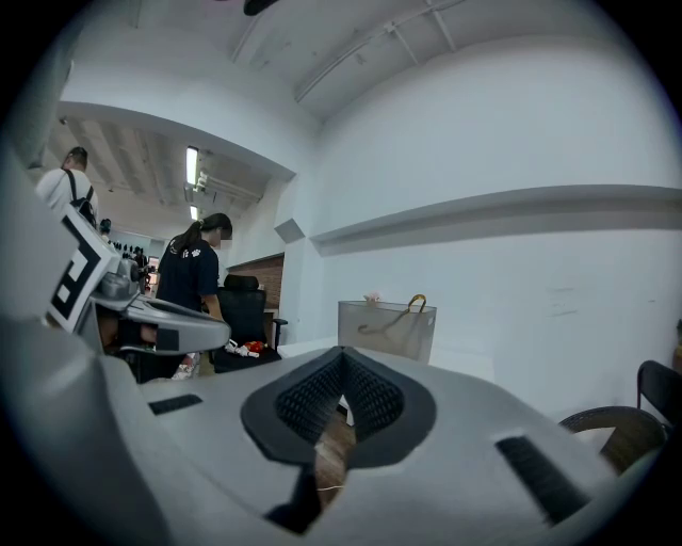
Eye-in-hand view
quick check: the spot at pixel (270, 196) or the spot at pixel (439, 173) closer to cam? Answer: spot at pixel (439, 173)
Along the viewing direction, how far away is the spot at pixel (268, 207) (meters)? Roughly is fine. Digits only. Answer: 2.6
Estimate how far the spot at pixel (351, 240) lies from the spot at pixel (468, 350) in the physical scene. Answer in meters. Roughly is fine. Digits only. Answer: 1.1
Depth check: which is nearer the camera, the spot at pixel (351, 240) or the spot at pixel (261, 221)? Answer: spot at pixel (351, 240)
distance camera the spot at pixel (468, 350)
Answer in meters. Roughly is fine. Digits only. Answer: 0.6
